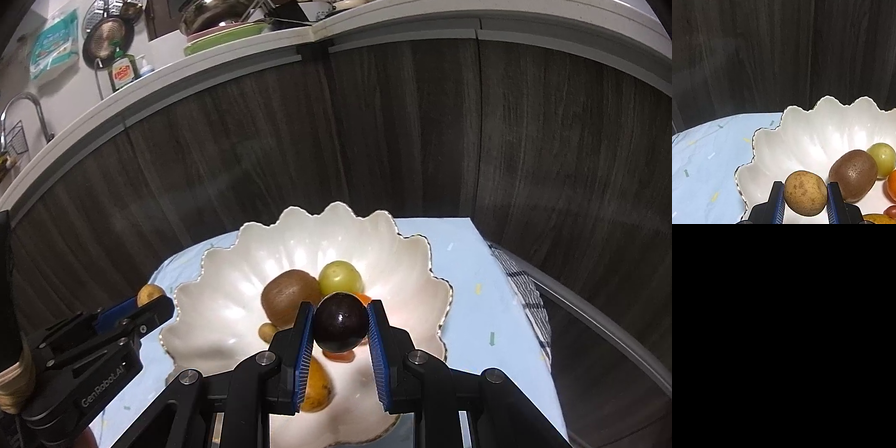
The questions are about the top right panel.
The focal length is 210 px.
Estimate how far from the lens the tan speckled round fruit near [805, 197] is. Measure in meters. 0.105
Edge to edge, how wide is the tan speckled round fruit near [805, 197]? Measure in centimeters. 2.3
